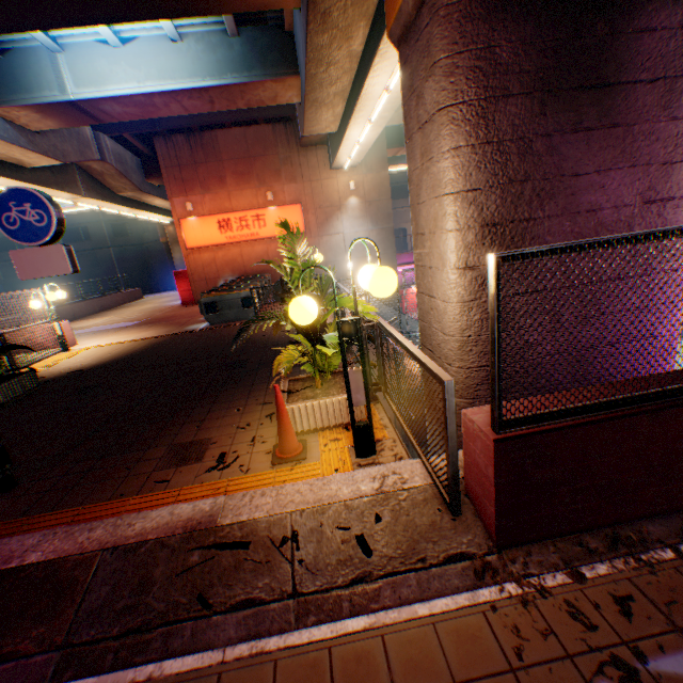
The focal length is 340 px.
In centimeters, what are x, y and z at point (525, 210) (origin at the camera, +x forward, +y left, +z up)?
(363, -196, 139)

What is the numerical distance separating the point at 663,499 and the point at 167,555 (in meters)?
4.01

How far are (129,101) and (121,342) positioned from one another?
26.2 feet

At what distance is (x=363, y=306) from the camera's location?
13.4 ft

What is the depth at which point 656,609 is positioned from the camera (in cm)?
213

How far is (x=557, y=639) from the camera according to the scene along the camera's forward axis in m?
2.05

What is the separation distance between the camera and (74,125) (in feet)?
40.6

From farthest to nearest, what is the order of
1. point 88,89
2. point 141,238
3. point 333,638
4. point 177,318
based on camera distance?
point 141,238
point 177,318
point 88,89
point 333,638

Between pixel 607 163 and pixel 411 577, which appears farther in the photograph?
pixel 607 163

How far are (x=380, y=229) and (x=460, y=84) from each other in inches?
688

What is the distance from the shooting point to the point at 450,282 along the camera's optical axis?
3.88m

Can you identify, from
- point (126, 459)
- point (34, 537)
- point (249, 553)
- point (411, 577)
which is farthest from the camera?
point (126, 459)

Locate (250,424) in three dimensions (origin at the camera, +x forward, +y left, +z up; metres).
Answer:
(4.85, 1.30, -1.17)

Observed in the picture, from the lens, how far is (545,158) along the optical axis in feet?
11.5

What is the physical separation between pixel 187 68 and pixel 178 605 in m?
14.0

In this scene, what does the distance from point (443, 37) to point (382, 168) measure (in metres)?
17.6

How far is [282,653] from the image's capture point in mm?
2184

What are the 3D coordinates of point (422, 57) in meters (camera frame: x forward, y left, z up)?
(3.58, -0.84, 2.98)

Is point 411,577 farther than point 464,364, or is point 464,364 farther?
point 464,364

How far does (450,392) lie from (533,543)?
4.60ft

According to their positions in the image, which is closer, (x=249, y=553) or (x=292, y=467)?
(x=249, y=553)

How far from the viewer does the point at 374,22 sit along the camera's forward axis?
7.41 meters

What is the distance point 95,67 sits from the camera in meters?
10.5
